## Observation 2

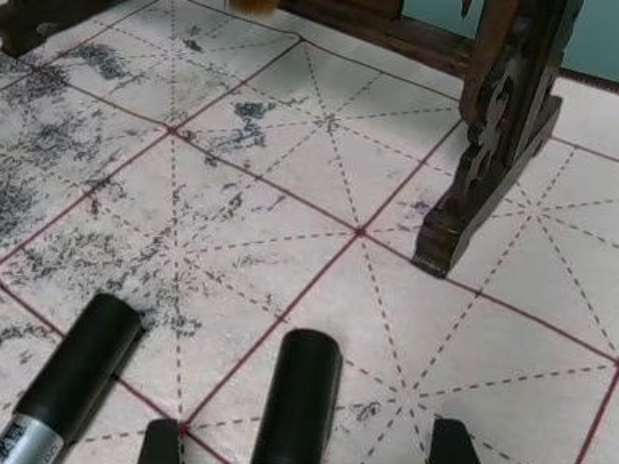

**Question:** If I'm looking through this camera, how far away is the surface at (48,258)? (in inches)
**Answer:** 9.3 in.

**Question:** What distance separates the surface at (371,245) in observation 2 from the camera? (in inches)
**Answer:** 9.6 in.

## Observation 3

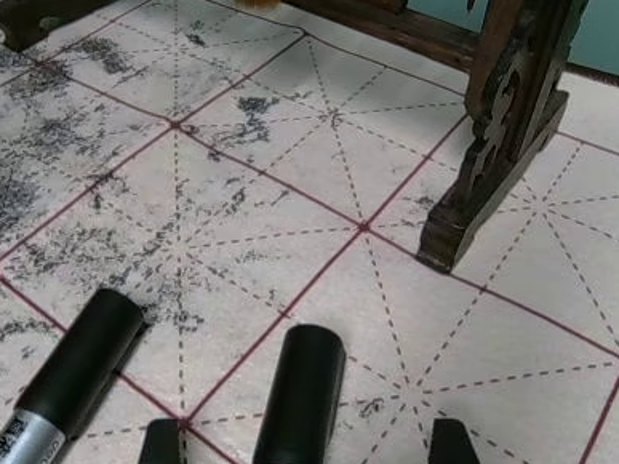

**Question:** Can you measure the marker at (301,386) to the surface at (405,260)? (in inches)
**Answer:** 2.9 in.

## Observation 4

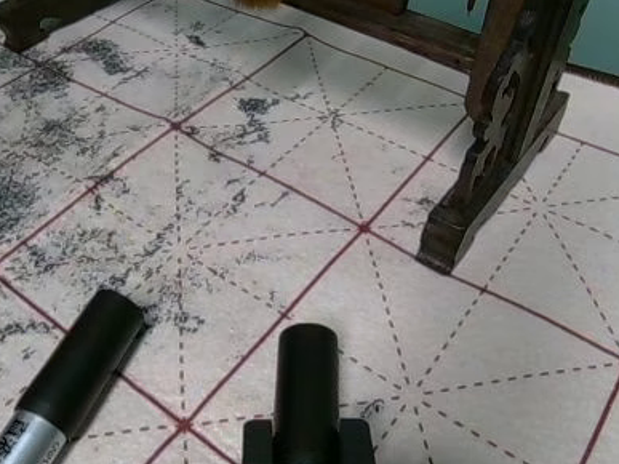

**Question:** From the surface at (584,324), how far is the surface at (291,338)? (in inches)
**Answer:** 4.1 in.

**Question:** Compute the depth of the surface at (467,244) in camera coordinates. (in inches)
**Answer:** 9.2 in.

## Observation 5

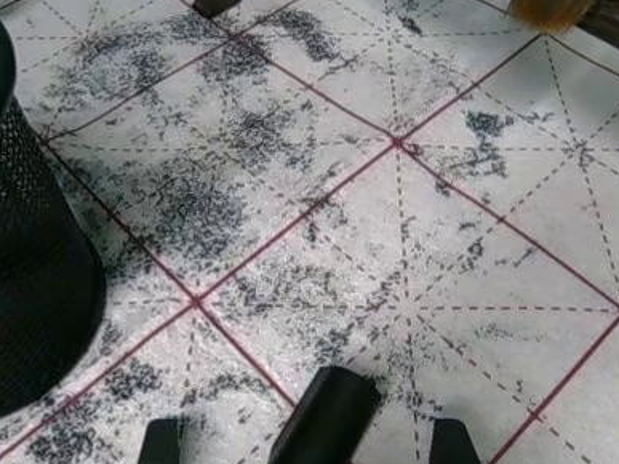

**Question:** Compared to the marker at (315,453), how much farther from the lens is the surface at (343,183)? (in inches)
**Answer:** 2.9 in.

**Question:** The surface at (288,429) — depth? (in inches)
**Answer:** 7.0 in.

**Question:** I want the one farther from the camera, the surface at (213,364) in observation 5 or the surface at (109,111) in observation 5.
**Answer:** The surface at (109,111) in observation 5.

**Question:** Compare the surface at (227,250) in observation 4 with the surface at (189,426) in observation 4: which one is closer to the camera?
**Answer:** The surface at (189,426) in observation 4.

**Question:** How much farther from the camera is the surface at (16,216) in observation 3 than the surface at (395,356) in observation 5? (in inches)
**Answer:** 1.8 in.

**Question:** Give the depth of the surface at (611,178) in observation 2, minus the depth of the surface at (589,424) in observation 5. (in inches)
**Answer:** 3.1 in.

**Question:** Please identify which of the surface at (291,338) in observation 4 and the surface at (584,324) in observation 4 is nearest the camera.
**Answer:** The surface at (291,338) in observation 4.

